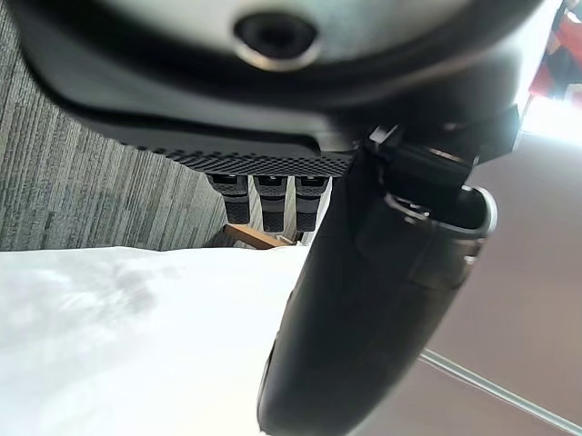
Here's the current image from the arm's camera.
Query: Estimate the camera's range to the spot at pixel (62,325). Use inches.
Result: 9.5 inches
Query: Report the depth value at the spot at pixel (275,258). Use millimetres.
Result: 578 millimetres
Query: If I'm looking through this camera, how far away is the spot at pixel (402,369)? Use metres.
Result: 0.069 metres
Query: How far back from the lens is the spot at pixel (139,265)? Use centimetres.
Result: 34.5 centimetres
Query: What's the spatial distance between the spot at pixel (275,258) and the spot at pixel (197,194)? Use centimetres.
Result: 59.4 centimetres
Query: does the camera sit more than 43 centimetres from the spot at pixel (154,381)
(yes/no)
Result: no
